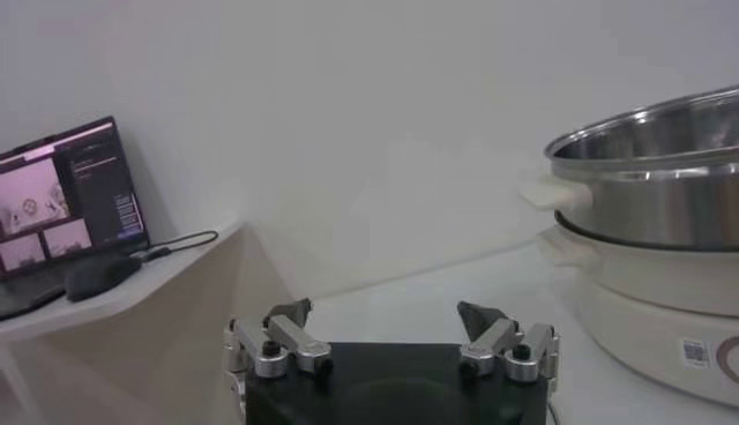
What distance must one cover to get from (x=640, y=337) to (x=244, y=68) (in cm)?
69.8

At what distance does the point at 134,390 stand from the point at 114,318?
7.24 inches

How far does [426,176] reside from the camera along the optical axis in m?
0.705

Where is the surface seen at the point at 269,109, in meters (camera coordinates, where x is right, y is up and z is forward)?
(-0.188, 0.194, 0.701)

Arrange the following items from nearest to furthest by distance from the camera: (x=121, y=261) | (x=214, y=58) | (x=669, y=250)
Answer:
(x=669, y=250) → (x=121, y=261) → (x=214, y=58)

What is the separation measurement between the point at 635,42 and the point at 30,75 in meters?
1.091

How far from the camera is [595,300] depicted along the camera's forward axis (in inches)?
15.20

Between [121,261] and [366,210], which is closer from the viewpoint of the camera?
[121,261]

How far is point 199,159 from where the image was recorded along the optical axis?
733 millimetres

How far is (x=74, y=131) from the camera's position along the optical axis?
2.349 ft

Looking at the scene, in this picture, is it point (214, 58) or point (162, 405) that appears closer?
point (214, 58)

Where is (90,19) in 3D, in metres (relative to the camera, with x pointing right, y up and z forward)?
(-0.515, 0.357, 0.689)

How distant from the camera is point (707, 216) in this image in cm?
26.1

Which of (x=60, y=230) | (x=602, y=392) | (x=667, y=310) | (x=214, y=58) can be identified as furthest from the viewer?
(x=60, y=230)

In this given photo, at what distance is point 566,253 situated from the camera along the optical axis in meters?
0.369

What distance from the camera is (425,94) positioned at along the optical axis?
2.204ft

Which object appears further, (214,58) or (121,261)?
(214,58)

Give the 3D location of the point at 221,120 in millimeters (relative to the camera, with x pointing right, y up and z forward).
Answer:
(-283, 176, 713)

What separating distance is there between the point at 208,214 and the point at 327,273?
265 mm

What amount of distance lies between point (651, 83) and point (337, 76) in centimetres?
53.2

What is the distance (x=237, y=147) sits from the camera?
2.368ft

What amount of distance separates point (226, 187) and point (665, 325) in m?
0.696

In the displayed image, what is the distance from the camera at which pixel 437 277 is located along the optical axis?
70.4cm
